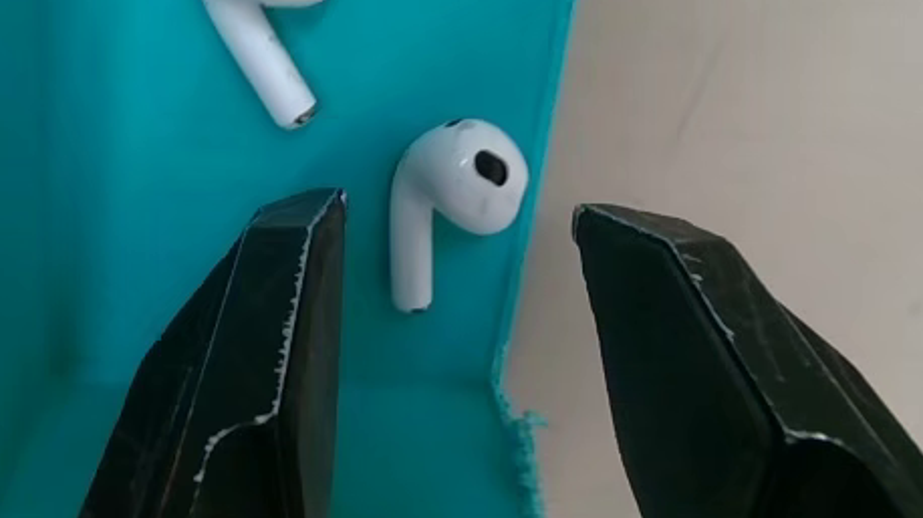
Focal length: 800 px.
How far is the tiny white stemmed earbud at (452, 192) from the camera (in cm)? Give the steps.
Real size ≈ 2.4 cm
Opposite edges: (390, 255), (509, 136)
Size in the image = √((509 - 390)² + (255 - 136)²) = 168 px
Distance from the camera = focal length × real size / size in the image = 800 × 2.4 / 168 = 11.4 cm
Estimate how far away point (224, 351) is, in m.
0.067
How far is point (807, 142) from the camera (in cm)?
12.4
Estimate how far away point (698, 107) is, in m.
0.118
